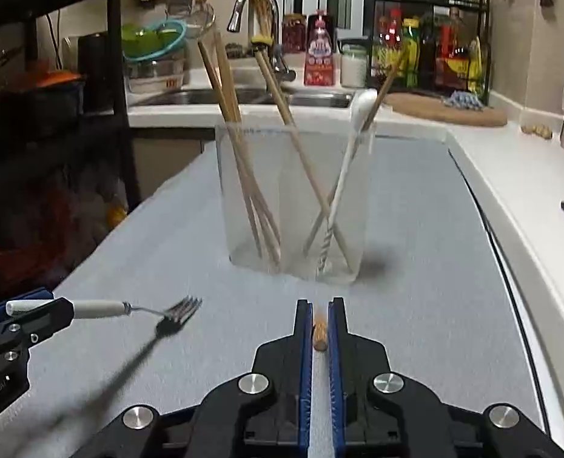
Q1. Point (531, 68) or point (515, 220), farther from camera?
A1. Point (531, 68) is farther.

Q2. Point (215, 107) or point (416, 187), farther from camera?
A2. Point (215, 107) is farther.

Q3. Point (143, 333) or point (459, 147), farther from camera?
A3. Point (459, 147) is farther.

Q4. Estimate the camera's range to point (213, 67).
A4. I'd estimate 33.3 centimetres.

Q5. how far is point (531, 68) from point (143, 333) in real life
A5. Estimated: 96.4 centimetres.

